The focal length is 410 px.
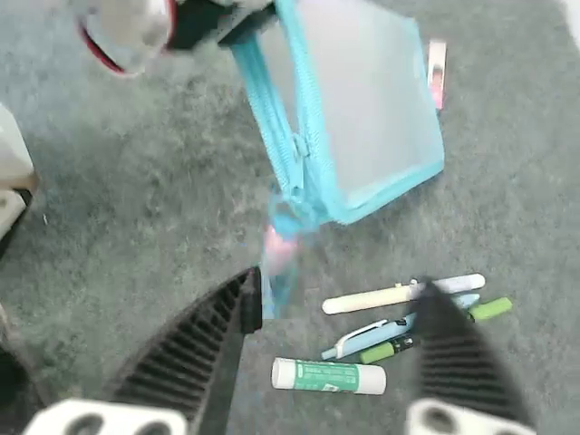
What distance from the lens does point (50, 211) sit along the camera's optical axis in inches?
10.84

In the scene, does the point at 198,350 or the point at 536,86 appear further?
the point at 536,86

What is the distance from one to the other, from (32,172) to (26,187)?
1.0 centimetres

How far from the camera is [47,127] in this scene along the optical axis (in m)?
0.284

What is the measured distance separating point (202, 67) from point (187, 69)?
0.039 ft

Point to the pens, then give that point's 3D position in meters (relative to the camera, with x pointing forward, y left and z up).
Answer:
(403, 295), at (0.329, -0.094, -0.066)

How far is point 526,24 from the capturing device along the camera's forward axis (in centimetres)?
41.8

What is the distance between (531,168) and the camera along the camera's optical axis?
0.388m

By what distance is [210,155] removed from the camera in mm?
311

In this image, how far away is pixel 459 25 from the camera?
1.302 feet

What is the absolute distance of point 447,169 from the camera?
366 millimetres

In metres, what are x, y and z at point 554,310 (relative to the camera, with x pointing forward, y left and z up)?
(0.366, -0.238, -0.086)

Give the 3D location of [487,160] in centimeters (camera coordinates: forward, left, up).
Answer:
(37.7, -18.4, 4.8)

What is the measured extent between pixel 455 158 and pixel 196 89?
232mm

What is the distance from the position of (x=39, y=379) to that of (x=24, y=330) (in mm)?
32

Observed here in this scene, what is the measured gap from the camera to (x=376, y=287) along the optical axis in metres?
0.327

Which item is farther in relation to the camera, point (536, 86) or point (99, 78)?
point (536, 86)

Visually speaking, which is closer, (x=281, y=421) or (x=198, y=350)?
(x=198, y=350)
